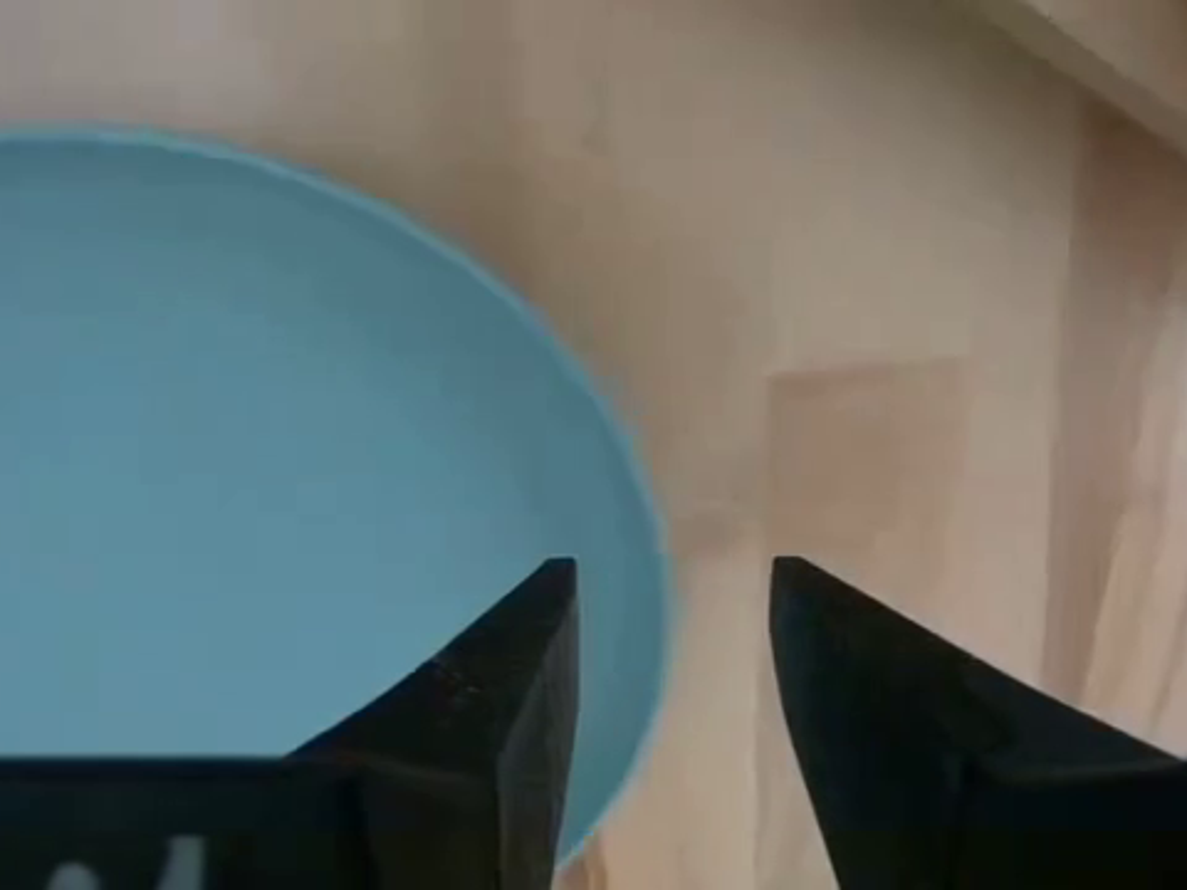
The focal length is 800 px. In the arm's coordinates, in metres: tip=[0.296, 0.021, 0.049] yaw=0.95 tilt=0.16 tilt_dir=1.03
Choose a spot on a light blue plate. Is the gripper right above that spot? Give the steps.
Light blue plate: pixel (221, 441)
Where the gripper would land: (619, 445)
Error right in the image: about -0.077 m
Error up in the image: about 0.004 m
Image right, in the arm's axes = (cos(yaw), sin(yaw)) = (cos(0.95), sin(0.95)) = (0.582, 0.813)
Image up, in the arm's axes = (-sin(yaw), cos(yaw)) = (-0.813, 0.582)
Move = error right * image right + error up * image up = -0.077 * (0.582, 0.813) + 0.004 * (-0.813, 0.582) = (-0.048, -0.060) m
Goal = tip + move = (0.296, 0.021) + (-0.048, -0.060) = (0.248, -0.039) m
Distance to move = sqrt((-0.048)^2 + (-0.060)^2) = 0.077 m
Lined up (within 0.02 m)? 0.077 >= 0.02, so no
